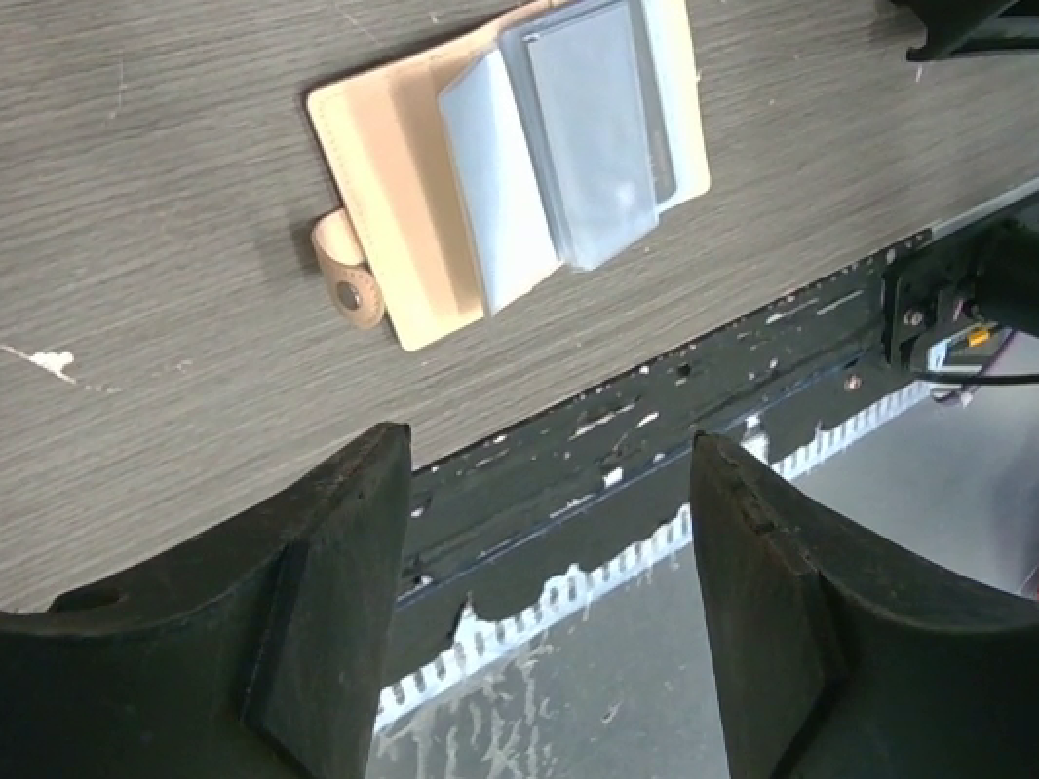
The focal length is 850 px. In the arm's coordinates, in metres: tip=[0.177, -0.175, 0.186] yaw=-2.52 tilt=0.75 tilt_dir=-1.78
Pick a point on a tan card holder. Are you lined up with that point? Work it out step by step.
Tan card holder: at (392, 244)
Where the gripper would land if lowered straight down: (258, 224)
Error right in the image ≈ 0.045 m
Error up in the image ≈ -0.013 m
Image right, in the arm's axes = (cos(yaw), sin(yaw)) = (cos(-2.52), sin(-2.52)) = (-0.813, -0.582)
Image up, in the arm's axes = (-sin(yaw), cos(yaw)) = (0.582, -0.813)
Move = error right × image right + error up × image up = 0.045 × (-0.813, -0.582) + (-0.013) × (0.582, -0.813) = (-0.044, -0.016) m
Goal = tip + move = (0.177, -0.175) + (-0.044, -0.016) = (0.133, -0.191) m
Length of the move = √((-0.044)² + (-0.016)²) = 0.047 m
Lined up (within 0.02 m)? 0.047 ≥ 0.02, so no
